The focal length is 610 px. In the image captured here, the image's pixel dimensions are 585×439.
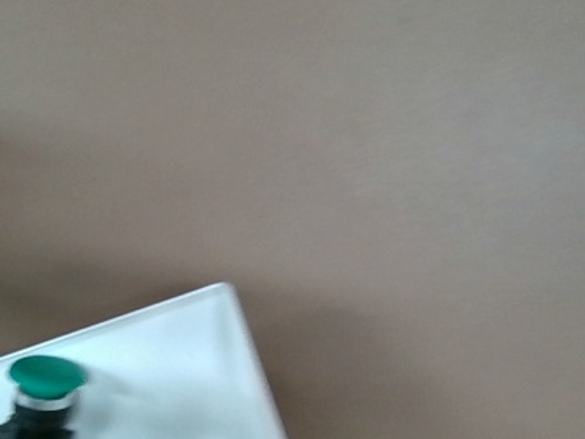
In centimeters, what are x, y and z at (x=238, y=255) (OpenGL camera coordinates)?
(-3.5, -2.4, -39.1)

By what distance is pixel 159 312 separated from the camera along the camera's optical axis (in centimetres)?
31.4

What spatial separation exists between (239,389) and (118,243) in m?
0.14

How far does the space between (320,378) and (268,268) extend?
0.259ft

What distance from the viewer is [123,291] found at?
396mm

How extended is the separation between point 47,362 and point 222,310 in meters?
0.10

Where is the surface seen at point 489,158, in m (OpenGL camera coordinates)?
(0.118, 0.036, -0.380)

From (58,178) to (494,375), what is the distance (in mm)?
308

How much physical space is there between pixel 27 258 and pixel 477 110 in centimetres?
30.4

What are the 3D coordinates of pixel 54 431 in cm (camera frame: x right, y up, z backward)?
(-12.4, -11.1, -30.1)

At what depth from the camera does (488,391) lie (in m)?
0.38

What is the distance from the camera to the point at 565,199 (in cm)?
37.8

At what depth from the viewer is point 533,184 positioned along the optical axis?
379 mm

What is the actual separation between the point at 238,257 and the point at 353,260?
0.240 ft

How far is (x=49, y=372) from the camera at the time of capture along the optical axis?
30.3 cm

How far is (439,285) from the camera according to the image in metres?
0.38

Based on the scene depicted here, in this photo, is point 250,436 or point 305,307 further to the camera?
point 305,307

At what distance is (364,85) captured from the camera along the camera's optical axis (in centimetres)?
38.4

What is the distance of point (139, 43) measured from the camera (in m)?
0.39
